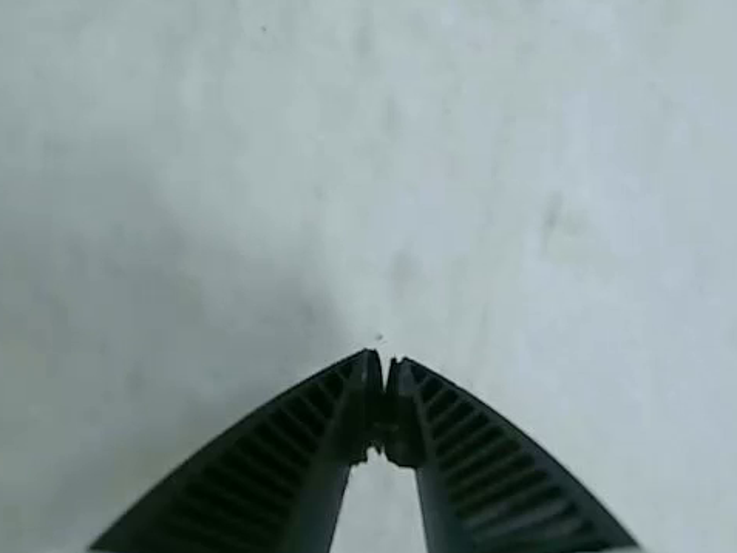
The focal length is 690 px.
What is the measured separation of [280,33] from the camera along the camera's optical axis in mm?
136

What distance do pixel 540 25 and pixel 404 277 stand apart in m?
0.065

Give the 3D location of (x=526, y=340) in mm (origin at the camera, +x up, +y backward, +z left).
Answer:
(-14, -153, -35)

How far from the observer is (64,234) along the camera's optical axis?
0.414 feet

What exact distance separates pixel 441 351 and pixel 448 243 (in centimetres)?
2.3

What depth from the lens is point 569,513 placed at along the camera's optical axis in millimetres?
87

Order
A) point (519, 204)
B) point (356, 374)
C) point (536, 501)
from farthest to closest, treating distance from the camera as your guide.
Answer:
point (519, 204), point (356, 374), point (536, 501)

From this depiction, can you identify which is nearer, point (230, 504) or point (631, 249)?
point (230, 504)

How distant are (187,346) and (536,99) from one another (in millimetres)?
91

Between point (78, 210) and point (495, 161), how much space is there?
0.273 feet

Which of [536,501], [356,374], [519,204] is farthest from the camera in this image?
[519,204]

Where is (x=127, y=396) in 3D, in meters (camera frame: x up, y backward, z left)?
(-0.022, -0.130, 0.043)

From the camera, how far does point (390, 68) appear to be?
0.468 feet

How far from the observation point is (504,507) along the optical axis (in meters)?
0.089

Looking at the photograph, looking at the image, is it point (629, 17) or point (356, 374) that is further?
point (629, 17)

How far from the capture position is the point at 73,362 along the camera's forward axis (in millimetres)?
127

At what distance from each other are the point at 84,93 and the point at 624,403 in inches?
5.17

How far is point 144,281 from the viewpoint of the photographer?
0.130 m

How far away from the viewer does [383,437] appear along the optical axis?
4.73 inches

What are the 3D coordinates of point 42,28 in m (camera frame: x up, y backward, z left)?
(0.043, -0.124, 0.056)

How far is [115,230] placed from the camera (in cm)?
12.9

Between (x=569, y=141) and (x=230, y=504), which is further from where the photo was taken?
(x=569, y=141)

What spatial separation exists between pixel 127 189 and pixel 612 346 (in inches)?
4.32
